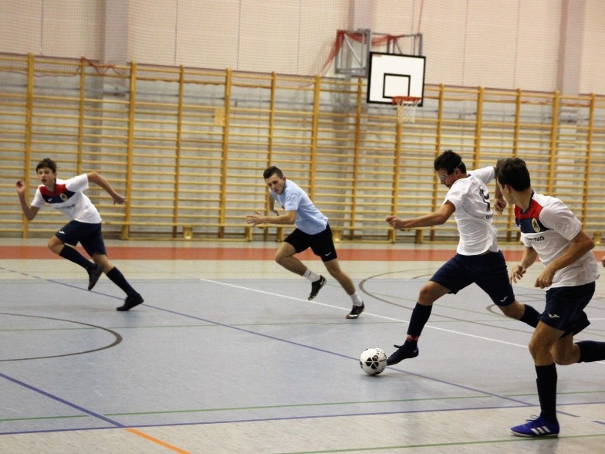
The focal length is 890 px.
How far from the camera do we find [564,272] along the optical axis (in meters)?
5.49

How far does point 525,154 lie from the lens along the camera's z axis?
20952mm

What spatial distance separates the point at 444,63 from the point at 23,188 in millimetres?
12515

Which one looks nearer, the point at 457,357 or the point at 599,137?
the point at 457,357

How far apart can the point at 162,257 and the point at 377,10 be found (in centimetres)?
815

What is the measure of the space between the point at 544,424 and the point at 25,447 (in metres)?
2.86

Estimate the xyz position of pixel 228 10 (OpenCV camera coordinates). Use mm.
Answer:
(-1526, -4481, 18338)

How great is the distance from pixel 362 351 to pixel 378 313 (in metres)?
2.36

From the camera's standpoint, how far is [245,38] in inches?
729

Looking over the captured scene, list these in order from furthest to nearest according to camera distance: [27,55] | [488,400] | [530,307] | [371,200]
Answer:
[371,200]
[27,55]
[530,307]
[488,400]

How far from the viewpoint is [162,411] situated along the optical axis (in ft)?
17.5

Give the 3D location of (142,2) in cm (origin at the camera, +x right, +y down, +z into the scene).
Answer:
(-321, -449, 1775)

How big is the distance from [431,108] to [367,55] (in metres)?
2.24

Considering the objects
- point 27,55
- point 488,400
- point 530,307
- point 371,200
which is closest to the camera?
point 488,400

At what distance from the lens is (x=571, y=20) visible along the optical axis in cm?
2110

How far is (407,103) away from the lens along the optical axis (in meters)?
18.6

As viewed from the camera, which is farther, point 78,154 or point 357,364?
point 78,154

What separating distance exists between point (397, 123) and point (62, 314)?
39.0 ft

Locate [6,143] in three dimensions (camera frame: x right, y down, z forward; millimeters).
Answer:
(-5657, -1600, 16957)

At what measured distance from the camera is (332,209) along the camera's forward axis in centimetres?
1943

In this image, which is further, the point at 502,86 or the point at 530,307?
the point at 502,86

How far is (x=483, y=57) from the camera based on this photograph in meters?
20.5

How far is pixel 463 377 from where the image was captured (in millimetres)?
6704
